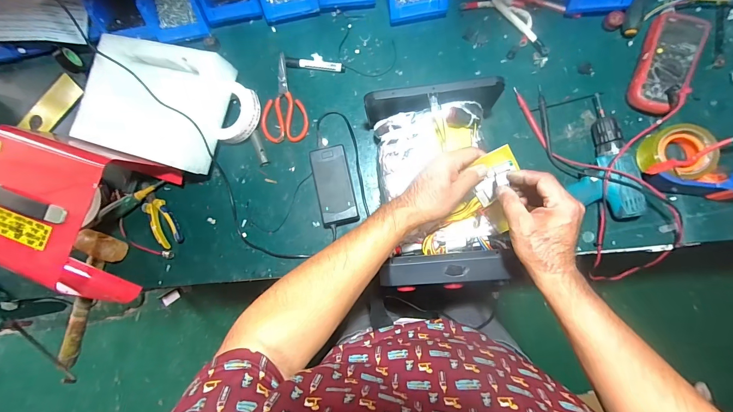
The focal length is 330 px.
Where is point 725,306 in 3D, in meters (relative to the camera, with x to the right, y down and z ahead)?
(1.339, 0.375, 1.283)

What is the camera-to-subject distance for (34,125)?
0.760 metres

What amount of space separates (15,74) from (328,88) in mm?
775

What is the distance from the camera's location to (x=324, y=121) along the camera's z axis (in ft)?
2.272

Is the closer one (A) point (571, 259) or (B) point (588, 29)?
(A) point (571, 259)

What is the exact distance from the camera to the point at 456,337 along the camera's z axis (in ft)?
1.307

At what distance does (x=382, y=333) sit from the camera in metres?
0.432

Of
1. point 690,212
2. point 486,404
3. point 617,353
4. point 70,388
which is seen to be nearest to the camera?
point 486,404

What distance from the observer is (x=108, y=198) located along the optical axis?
2.341 feet

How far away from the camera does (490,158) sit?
1.488ft

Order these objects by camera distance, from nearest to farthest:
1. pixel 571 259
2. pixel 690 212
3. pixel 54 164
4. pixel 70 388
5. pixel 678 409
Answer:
pixel 678 409, pixel 571 259, pixel 54 164, pixel 690 212, pixel 70 388

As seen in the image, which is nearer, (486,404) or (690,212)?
(486,404)

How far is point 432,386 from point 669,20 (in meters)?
0.763

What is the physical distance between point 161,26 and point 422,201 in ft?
2.249

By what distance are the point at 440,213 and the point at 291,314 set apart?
0.720ft

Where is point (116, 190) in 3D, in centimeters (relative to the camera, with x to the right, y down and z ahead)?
(-54.9, -3.4, 71.7)

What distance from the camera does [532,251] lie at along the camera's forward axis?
39.9 centimetres

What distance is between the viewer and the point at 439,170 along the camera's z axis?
1.420 ft

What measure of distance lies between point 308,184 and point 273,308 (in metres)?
0.399

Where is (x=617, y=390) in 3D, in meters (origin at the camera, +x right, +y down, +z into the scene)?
(0.245, 0.181, 0.335)

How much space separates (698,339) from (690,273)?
0.809 ft

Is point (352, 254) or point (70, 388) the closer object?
point (352, 254)

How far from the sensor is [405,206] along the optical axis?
41.7 cm
